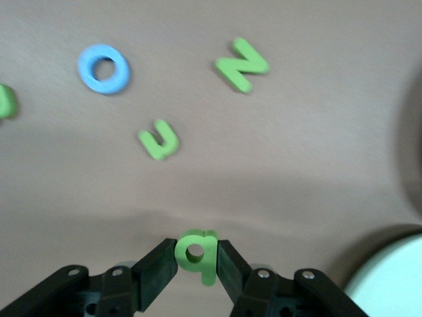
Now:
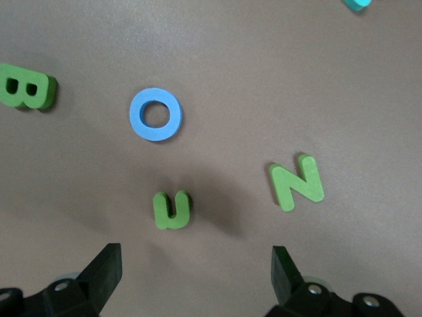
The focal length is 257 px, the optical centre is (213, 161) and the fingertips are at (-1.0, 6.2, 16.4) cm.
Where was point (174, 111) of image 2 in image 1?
[118, 60]
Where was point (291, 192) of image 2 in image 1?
[241, 74]
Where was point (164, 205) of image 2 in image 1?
[150, 137]
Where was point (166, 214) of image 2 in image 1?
[157, 144]
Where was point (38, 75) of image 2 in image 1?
out of view
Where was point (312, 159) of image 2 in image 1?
[242, 40]
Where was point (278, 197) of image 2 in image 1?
[234, 83]
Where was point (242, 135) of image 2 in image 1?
[180, 50]
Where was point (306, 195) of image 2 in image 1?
[255, 71]
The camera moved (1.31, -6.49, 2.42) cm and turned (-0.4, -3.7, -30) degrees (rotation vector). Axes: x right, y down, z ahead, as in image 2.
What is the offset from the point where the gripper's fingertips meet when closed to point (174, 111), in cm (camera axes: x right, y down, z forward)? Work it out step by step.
In image 1: (118, 60)
Lens distortion: small
Without the rotation = (118, 60) rotated by (0.4, 3.7, 30) degrees = (198, 30)
Disparity in y = 30 - 111 = -81 px
Pixels from centre = 30 - 161 = -131 px
Depth = (focal length * move down - pixels from centre * move ahead) / disparity = (257 * (-6.49) - (-131) * 2.42) / (-81) = (-1667.93 - (-317.02)) / (-81) = -1350.91 / (-81) = 16.7 cm
Right of the camera = (x - centre x) * depth / focal length = (174 - 213) * 16.7 / 257 = -2.5 cm
Down from the camera = (y - centre y) * depth / focal length = (111 - 161) * 16.7 / 257 = -3.2 cm
From the fingertips = (right, down, depth) - fingertips = (-2.5, -3.2, 16.7) - (-1.0, 6.2, 16.4) = (-1.5, -9.4, 0.3) cm
Is that point where the fingertips would close? no
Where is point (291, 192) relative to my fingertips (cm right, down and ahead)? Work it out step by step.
In image 1: (241, 74)
Lens distortion: small
Without the rotation = (241, 74) rotated by (0.4, 3.7, 30) degrees = (298, 101)
Disparity in y = 101 - 192 = -91 px
Pixels from centre = 101 - 161 = -60 px
Depth = (focal length * move down - pixels from centre * move ahead) / disparity = (257 * (-6.49) - (-60) * 2.42) / (-91) = (-1667.93 - (-145.2)) / (-91) = -1522.73 / (-91) = 16.7 cm
Right of the camera = (x - centre x) * depth / focal length = (291 - 213) * 16.7 / 257 = 5.1 cm
Down from the camera = (y - centre y) * depth / focal length = (192 - 161) * 16.7 / 257 = 2.0 cm
From the fingertips = (right, down, depth) - fingertips = (5.1, 2.0, 16.7) - (-1.0, 6.2, 16.4) = (6.1, -4.2, 0.3) cm
Is that point where the fingertips would close? no
